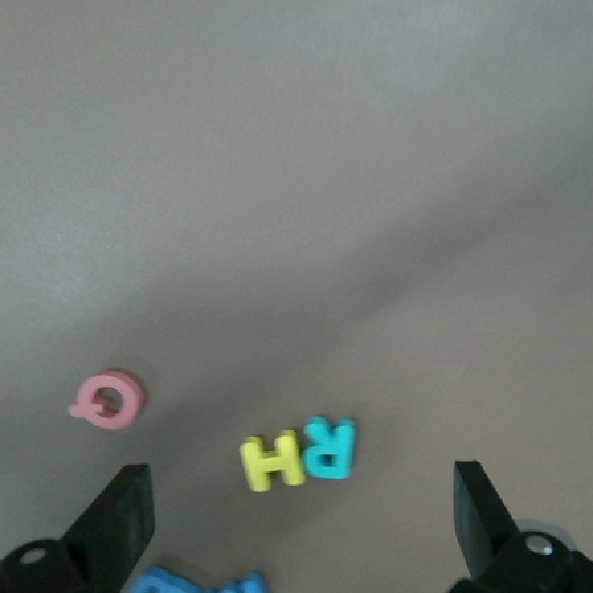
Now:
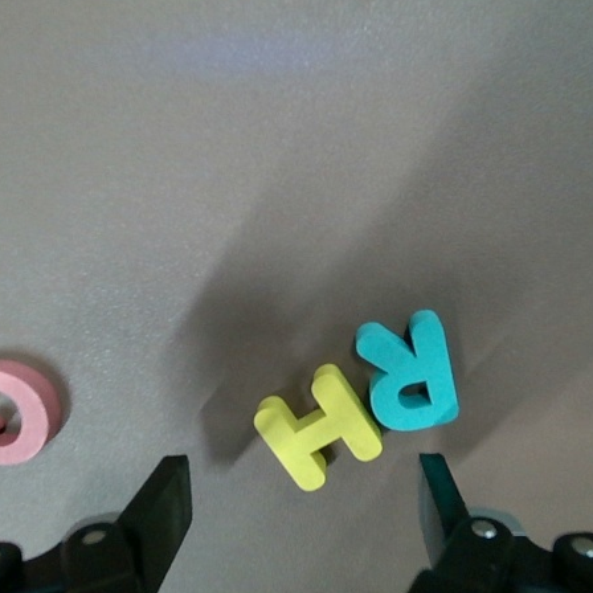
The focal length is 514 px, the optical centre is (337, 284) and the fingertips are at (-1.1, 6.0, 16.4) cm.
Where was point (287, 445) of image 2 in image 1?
[252, 464]
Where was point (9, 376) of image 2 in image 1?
[126, 383]
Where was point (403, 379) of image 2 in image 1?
[323, 450]
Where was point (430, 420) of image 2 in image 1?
[332, 475]
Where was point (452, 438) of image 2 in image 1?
[342, 488]
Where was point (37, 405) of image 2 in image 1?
[135, 401]
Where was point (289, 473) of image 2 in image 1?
[246, 479]
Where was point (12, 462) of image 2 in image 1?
[109, 428]
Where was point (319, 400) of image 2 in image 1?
[277, 446]
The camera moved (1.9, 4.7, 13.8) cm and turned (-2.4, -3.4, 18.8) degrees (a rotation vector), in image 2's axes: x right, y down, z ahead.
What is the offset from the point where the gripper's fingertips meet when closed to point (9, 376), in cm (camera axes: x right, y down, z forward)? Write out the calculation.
Match in image 1: (126, 383)
Lens distortion: small
Without the rotation = (126, 383) rotated by (2.4, 3.4, -18.8) degrees = (200, 415)
Shift in x = 200 - 9 = 191 px
Pixels from centre = 200 - 337 = -137 px
Depth = (focal length * move right - pixels from centre * move ahead) / shift = (514 * 1.9 - (-137) * 13.8) / 191 = (976.6 - (-1890.6)) / 191 = 2867.2 / 191 = 15.0 cm
Right of the camera = (x - centre x) * depth / focal length = (9 - 337) * 15.0 / 514 = -9.6 cm
Down from the camera = (y - centre y) * depth / focal length = (376 - 284) * 15.0 / 514 = 2.7 cm
From the fingertips = (right, down, depth) - fingertips = (-9.6, 2.7, 15.0) - (-1.1, 6.0, 16.4) = (-8.5, -3.3, -1.4) cm
Would closing now pinch that exact spot? no
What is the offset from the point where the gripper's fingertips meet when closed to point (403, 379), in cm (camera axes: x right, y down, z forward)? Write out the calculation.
Match in image 1: (323, 450)
Lens distortion: small
Without the rotation = (323, 450) rotated by (2.4, 3.4, -18.8) degrees = (403, 418)
Shift in y = 418 - 379 = 39 px
Pixels from centre = 418 - 284 = 134 px
Depth = (focal length * move down - pixels from centre * move ahead) / shift = (514 * 4.7 - 134 * 13.8) / 39 = (2415.8 - 1849.2) / 39 = 566.6 / 39 = 14.5 cm
Right of the camera = (x - centre x) * depth / focal length = (403 - 337) * 14.5 / 514 = 1.9 cm
Down from the camera = (y - centre y) * depth / focal length = (379 - 284) * 14.5 / 514 = 2.7 cm
From the fingertips = (right, down, depth) - fingertips = (1.9, 2.7, 14.5) - (-1.1, 6.0, 16.4) = (3.0, -3.3, -1.9) cm
Would closing now pinch that exact spot? no
